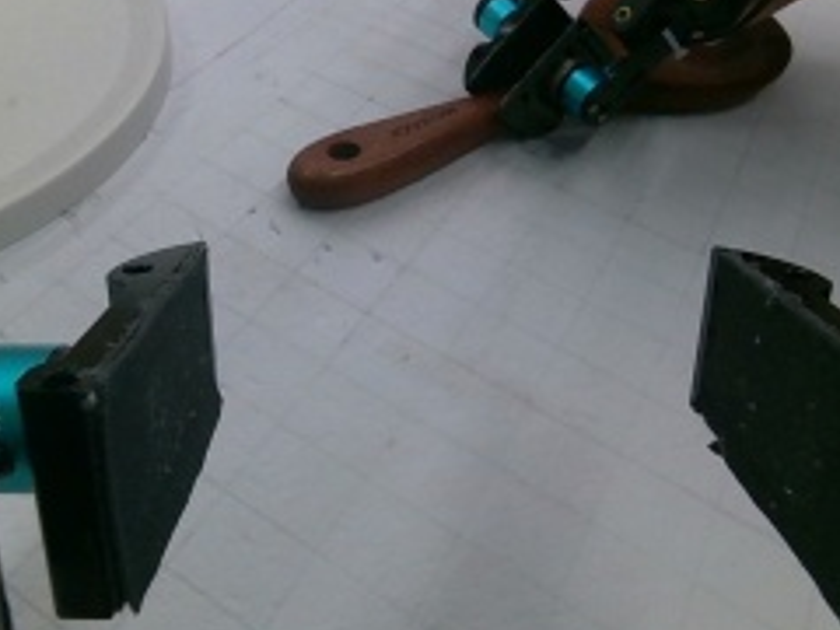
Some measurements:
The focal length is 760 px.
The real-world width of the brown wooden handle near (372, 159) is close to 0.02 meters.
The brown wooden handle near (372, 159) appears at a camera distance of 0.22 meters.
